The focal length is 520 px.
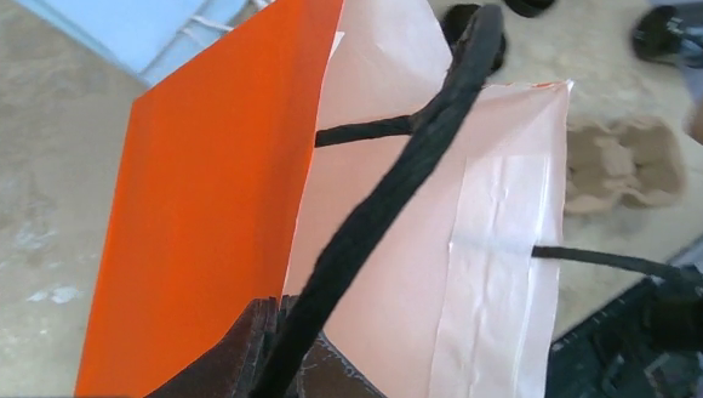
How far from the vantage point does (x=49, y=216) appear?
1.304 feet

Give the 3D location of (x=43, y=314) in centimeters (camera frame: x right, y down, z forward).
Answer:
(-24.0, 9.0, 38.2)

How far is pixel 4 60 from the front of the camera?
1.330 feet

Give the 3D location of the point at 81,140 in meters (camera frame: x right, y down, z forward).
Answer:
(-0.225, -0.049, 0.419)

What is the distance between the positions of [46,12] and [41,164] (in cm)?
12.9

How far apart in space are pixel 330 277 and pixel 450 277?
254 mm

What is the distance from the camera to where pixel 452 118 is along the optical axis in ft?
0.279

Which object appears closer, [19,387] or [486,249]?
[486,249]

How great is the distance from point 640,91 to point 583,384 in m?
0.390

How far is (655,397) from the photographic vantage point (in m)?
0.620

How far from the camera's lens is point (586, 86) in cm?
67.9

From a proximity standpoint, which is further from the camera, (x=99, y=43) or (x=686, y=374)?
(x=686, y=374)

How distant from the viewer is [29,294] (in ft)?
1.251

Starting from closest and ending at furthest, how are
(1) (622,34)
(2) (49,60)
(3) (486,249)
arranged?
(3) (486,249), (2) (49,60), (1) (622,34)

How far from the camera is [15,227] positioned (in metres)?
0.386

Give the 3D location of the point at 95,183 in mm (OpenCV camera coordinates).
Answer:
(-213, -13, 416)

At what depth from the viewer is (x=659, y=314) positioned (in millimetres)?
613

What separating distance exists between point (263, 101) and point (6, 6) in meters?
0.357

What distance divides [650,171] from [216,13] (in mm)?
527

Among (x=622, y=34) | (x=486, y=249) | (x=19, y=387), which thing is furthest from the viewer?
(x=622, y=34)

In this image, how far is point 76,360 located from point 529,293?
0.336m

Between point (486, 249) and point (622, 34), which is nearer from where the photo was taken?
point (486, 249)

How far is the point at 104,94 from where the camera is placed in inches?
17.06
